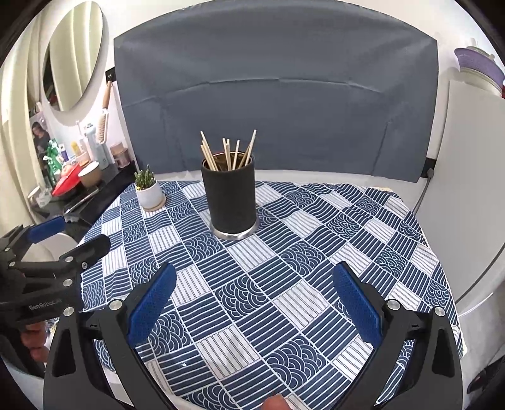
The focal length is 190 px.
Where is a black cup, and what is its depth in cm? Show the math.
Location: (230, 191)
Endpoints: (207, 200), (255, 197)
Apparent span = sqrt((255 - 207)^2 + (200 - 197)^2) = 48 px
Physical span: about 9.9 cm
Distance from the camera = focal length * physical span / apparent span = 190 * 9.9 / 48 = 39.2 cm
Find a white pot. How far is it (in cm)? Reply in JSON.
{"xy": [150, 198], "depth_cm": 50.3}
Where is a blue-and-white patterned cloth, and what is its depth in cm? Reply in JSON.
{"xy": [255, 322], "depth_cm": 27.8}
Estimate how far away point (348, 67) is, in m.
0.409
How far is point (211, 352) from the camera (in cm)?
23.6
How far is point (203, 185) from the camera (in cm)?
62.0
